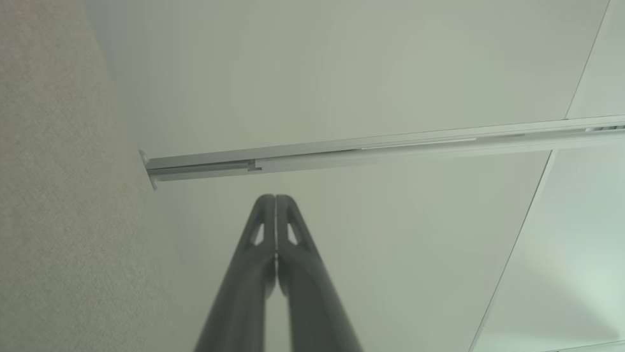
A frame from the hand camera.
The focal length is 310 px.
1. Which is closer: the point at <605, 6>, the point at <364, 284>? Tell me briefly.
The point at <605, 6> sits closer.
2. How far away does the point at <242, 111> sit from the point where this was shot? Tell me briefly.
685 mm.
3. Please compute the straight-line distance between the point at <364, 284> and the point at <591, 75>. Tell me briefly.
They're about 819 mm apart.
4. what depth is the point at <322, 222> at
Tell me briefly.
It's about 889 mm away.
5. Checking: how far is the point at <444, 141> from my camera right now? Tell me briefly.
Roughly 817 mm.
6. Is it the case that the point at <372, 8> lies farther from the camera than the point at <591, 75>? Answer yes or no.
no
